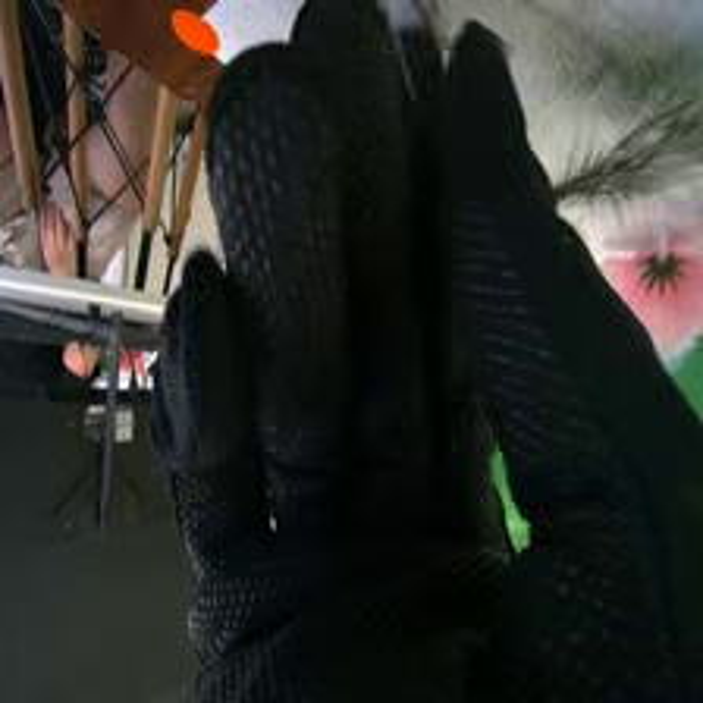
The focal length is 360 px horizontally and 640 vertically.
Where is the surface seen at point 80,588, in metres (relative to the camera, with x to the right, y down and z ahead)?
(-0.519, 0.254, 0.663)

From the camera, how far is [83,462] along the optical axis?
0.659m

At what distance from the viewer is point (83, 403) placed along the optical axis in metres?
0.664

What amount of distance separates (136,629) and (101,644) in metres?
0.058

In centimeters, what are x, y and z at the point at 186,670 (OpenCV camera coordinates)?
(-37.2, 39.9, 77.7)

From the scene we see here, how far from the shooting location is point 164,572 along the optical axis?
760mm

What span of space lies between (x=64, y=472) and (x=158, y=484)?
160 millimetres

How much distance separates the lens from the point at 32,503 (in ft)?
2.061

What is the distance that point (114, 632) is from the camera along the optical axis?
2.289 ft

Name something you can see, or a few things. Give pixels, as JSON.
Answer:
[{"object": "feathery sprig", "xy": [629, 158]}, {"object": "pink flower", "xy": [663, 271]}]

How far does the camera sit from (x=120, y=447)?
708 mm

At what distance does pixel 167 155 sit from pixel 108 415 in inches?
11.92

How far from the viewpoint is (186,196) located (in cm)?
92.9

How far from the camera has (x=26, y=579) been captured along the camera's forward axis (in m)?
0.620

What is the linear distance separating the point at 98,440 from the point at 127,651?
0.251 metres
